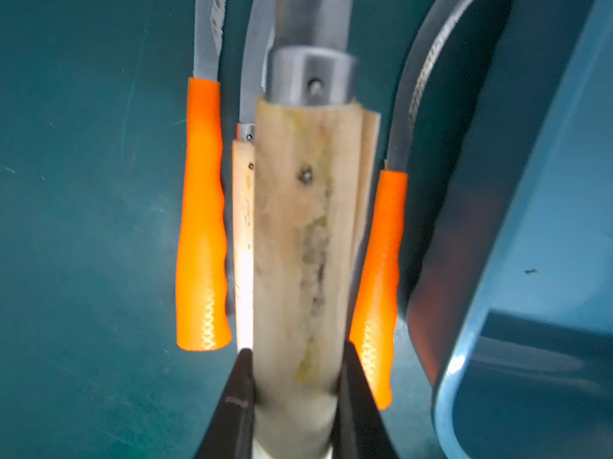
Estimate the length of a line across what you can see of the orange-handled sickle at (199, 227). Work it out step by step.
True size ≈ 14.3 cm
Edges: (195, 78), (204, 350)
Size in the image = √((204 − 195)² + (350 − 78)²) = 272 px
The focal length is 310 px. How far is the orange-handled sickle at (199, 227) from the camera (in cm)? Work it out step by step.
Depth = focal length × true size / size in the image = 310 × 14.3 / 272 = 16.3 cm
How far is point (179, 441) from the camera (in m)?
0.231
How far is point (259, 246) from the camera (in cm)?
6.6
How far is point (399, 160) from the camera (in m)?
0.175
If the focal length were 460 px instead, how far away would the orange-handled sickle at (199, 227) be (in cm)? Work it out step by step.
Depth = focal length × true size / size in the image = 460 × 14.3 / 272 = 24.2 cm
